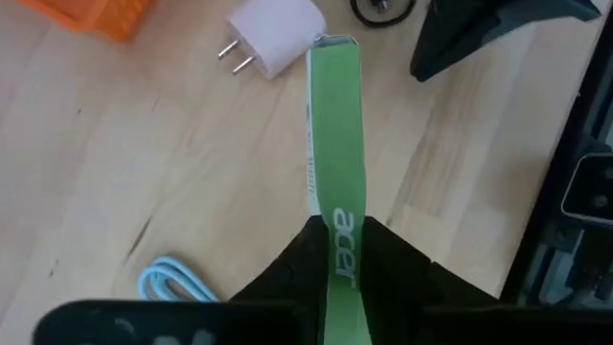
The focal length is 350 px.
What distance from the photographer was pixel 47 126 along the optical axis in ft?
0.632

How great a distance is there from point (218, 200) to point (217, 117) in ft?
0.164

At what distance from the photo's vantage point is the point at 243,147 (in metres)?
0.209

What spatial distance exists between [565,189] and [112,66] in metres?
0.296

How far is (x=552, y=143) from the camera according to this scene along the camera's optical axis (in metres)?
0.241

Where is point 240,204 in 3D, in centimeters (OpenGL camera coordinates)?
(-4.0, -1.9, -20.8)

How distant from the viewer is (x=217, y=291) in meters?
0.204

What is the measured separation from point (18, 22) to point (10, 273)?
0.143 metres

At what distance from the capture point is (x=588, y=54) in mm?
246

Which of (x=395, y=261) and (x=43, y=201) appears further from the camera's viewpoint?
(x=43, y=201)

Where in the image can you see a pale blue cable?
[174,286]

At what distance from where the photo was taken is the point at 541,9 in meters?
0.146

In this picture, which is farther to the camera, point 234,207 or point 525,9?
point 234,207

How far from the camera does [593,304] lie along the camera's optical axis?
20.2 cm

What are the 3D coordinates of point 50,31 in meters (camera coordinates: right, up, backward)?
(-0.149, 0.082, -0.195)

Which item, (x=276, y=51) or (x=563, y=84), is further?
(x=563, y=84)

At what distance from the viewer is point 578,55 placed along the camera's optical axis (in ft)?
0.805

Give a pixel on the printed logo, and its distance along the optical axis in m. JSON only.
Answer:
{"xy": [341, 242], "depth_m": 0.095}

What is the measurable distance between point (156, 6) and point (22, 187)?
13.0 centimetres
